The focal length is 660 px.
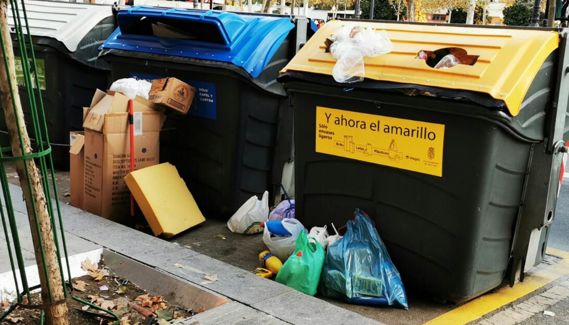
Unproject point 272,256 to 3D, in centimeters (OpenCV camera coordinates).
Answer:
(-8, 61, 429)

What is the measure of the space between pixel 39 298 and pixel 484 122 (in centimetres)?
246

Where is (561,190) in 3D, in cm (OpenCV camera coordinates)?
(296, 30, 708)

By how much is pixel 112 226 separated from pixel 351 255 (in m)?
1.75

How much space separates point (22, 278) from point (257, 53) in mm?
2717

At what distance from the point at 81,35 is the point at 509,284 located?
4566mm

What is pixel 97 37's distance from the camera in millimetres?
6531

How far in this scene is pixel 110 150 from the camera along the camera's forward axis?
488 cm

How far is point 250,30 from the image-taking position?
5159 millimetres

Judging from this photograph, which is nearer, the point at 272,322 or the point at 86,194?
the point at 272,322

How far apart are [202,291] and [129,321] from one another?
0.44 m

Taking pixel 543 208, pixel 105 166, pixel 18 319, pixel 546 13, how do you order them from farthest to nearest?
pixel 546 13
pixel 105 166
pixel 543 208
pixel 18 319

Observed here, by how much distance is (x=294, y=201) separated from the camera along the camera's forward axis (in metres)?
4.95

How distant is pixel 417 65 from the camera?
372 cm

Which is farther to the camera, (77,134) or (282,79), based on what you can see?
(77,134)

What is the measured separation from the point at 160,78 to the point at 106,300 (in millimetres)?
2560

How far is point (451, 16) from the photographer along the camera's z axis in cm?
4516

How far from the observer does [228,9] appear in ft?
121

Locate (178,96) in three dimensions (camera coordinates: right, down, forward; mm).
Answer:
(-817, -509, 5072)

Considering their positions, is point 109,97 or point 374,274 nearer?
point 374,274

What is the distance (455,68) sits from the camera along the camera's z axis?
357 cm

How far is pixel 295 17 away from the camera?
17.6ft

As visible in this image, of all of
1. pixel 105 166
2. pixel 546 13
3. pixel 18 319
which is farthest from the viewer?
pixel 546 13
